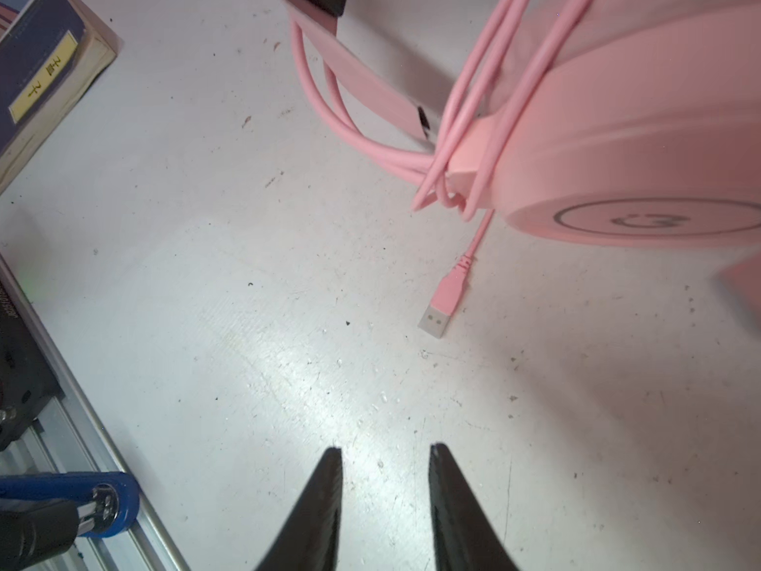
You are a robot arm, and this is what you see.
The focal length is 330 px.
1. Picture a shutter sliding down over the image from the top. Which gets covered first: the pink headset near 678,105 or the pink USB plug near 449,293?
the pink headset
2. If a divider were set up midway between the pink USB plug near 449,293 and the pink headset near 678,105, which compartment would the pink USB plug near 449,293 end up in, from the camera's view: left or right?
left
3. To push the pink USB plug near 449,293 toward the pink headset near 678,105, which side of the pink USB plug near 449,293 does my hand go on, right or left, from the camera's view?
left
4. Sorting the pink headset near 678,105 and the pink USB plug near 449,293 by pixel row counted from the top, largest first, which ends up first in the list: the pink USB plug near 449,293 or the pink headset near 678,105?
the pink USB plug
